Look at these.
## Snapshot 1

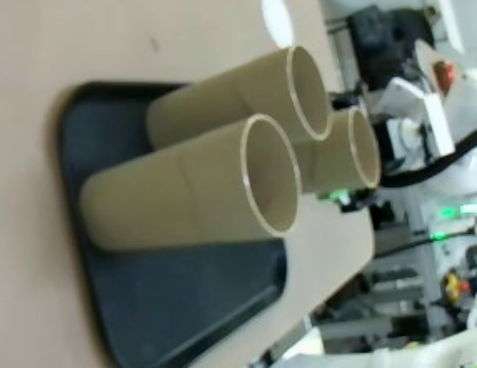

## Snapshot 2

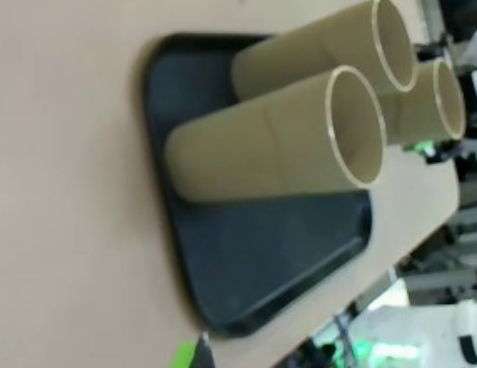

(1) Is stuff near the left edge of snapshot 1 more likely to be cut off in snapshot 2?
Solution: no
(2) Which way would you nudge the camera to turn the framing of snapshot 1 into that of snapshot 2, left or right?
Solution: left
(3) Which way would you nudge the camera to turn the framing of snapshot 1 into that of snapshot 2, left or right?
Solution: left
